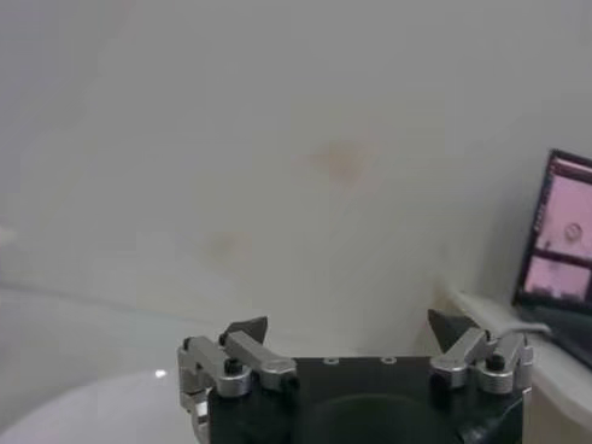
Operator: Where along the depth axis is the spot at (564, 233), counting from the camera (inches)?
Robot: About 23in.
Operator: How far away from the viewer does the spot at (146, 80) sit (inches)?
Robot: About 25in.
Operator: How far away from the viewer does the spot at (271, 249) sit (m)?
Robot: About 0.67m.
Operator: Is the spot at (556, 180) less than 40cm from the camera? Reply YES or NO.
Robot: NO.
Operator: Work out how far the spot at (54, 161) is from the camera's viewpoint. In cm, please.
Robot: About 66cm.
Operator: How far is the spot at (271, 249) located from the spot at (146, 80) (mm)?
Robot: About 328mm.
